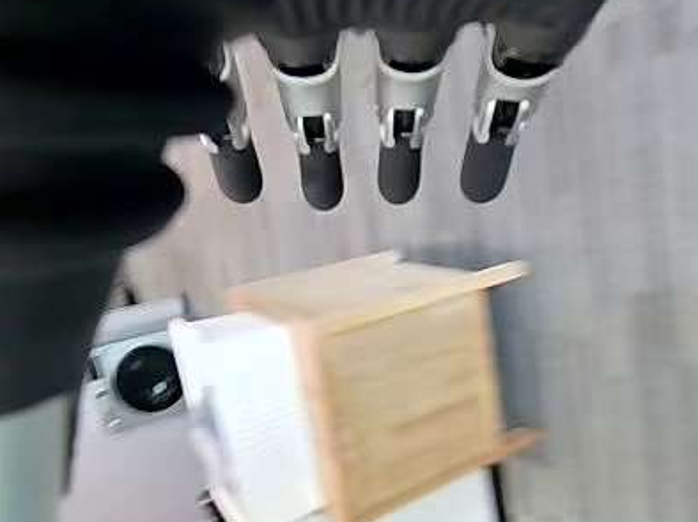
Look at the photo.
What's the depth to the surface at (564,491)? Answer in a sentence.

Seen from the camera, the surface at (564,491) lies at a depth of 957 mm.

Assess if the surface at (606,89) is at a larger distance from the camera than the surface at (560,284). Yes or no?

No

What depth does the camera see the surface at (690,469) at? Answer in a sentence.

The camera is separated from the surface at (690,469) by 757 mm.

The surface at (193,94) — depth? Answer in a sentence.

The surface at (193,94) has a depth from the camera of 64 mm.

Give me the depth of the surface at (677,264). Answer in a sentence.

Relative to the camera, the surface at (677,264) sits at a depth of 721 mm.

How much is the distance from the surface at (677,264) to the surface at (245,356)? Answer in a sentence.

A string stretched from the surface at (677,264) to the surface at (245,356) would measure 589 mm.

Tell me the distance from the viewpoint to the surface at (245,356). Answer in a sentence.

The surface at (245,356) has a depth from the camera of 804 mm.

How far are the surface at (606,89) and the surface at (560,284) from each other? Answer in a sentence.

The surface at (606,89) and the surface at (560,284) sit about 290 mm from each other.

